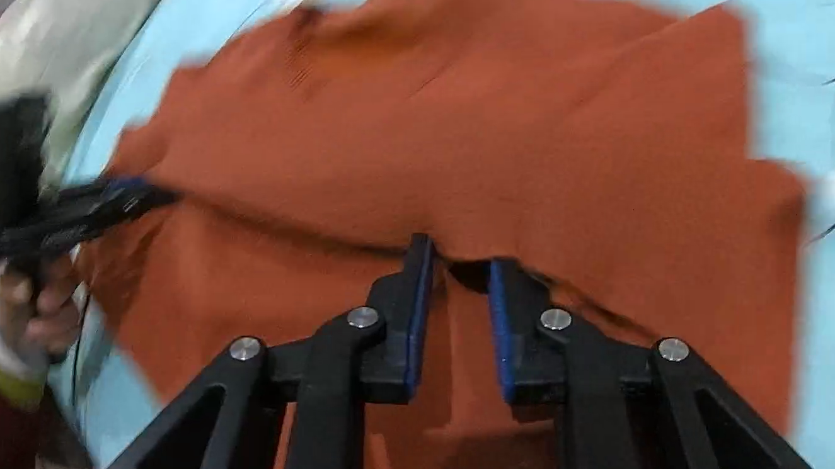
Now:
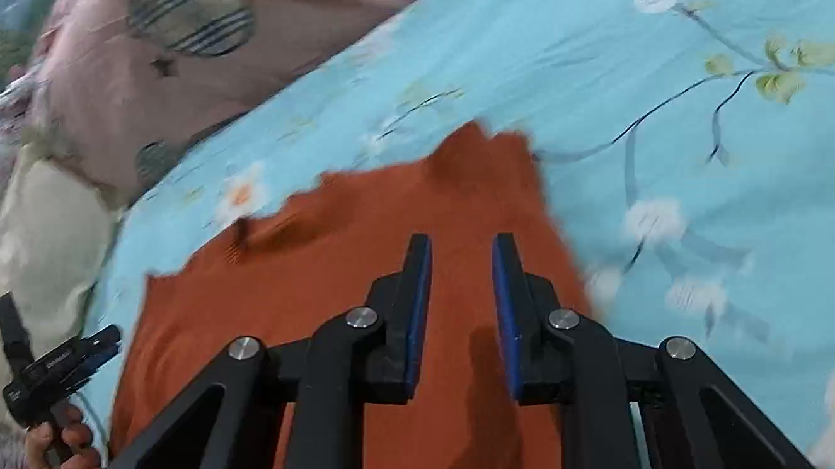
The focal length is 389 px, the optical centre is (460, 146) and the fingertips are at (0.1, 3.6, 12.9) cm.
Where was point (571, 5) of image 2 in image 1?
out of view
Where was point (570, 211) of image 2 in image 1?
[773, 132]
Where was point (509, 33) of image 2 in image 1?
out of view
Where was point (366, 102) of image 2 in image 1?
out of view
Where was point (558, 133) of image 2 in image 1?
[770, 36]
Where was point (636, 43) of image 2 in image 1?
out of view
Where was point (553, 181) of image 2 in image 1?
[760, 89]
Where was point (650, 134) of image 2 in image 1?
out of view
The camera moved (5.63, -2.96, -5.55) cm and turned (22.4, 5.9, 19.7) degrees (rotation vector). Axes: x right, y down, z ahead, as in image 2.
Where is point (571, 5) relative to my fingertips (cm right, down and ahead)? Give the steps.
In image 1: out of view, so can't triangulate
Depth by eye ≈ 28.6 cm
Right of the camera ≈ 8.9 cm
Down from the camera ≈ -11.3 cm
Offset = (right, down, depth) − fingertips = (8.9, -11.3, 28.6) − (0.1, 3.6, 12.9) = (8.8, -14.9, 15.7) cm
Is that point where the fingertips would close? no
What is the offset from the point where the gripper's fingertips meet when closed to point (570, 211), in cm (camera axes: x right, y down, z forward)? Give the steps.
In image 1: (773, 132)
Lens distortion: too large to triangulate
Depth by eye ≈ 18.4 cm
Right of the camera ≈ 5.4 cm
Down from the camera ≈ 3.2 cm
Offset = (right, down, depth) − fingertips = (5.4, 3.2, 18.4) − (0.1, 3.6, 12.9) = (5.3, -0.4, 5.5) cm
Is that point where the fingertips would close? no
